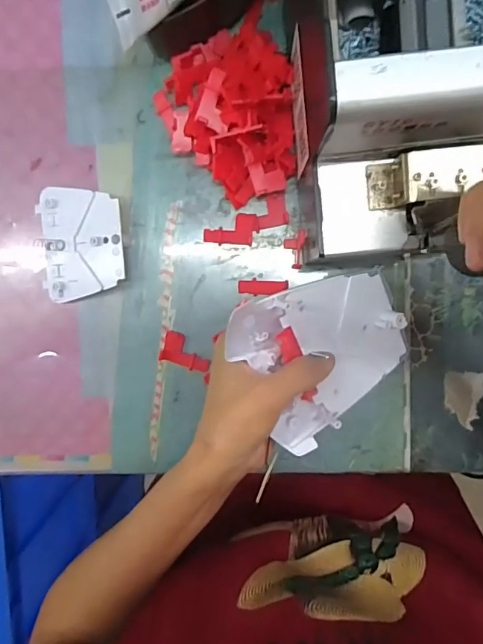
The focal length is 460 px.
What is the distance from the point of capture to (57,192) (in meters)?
0.333

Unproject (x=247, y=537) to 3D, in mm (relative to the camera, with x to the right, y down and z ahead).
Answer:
(5, 153, 327)

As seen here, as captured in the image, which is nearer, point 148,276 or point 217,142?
point 217,142

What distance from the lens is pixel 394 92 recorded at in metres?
0.194

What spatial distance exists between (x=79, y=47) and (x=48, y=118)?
0.055 meters

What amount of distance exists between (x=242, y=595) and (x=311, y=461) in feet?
0.378

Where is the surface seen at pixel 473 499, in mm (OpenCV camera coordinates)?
(513, 393, 1012)

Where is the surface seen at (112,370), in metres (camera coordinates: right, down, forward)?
(-0.100, 0.037, 0.354)

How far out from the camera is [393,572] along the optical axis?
27.2 cm

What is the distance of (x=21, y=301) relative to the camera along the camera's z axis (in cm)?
34.9

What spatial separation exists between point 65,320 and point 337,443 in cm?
22.9

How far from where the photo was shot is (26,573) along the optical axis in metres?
0.483

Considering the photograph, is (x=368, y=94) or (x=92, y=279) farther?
(x=92, y=279)

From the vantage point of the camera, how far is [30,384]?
1.165ft

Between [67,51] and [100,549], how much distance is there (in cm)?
36.2

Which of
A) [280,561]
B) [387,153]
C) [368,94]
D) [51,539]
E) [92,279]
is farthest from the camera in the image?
[51,539]

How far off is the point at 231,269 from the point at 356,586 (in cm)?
22.2

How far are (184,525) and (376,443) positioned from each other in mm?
156

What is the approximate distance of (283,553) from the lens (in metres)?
0.300

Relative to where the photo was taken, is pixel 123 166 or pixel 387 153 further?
pixel 123 166

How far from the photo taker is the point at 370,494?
0.368 metres

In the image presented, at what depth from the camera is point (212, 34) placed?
32.1 cm

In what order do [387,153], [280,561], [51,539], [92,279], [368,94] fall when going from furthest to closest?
[51,539]
[92,279]
[280,561]
[387,153]
[368,94]
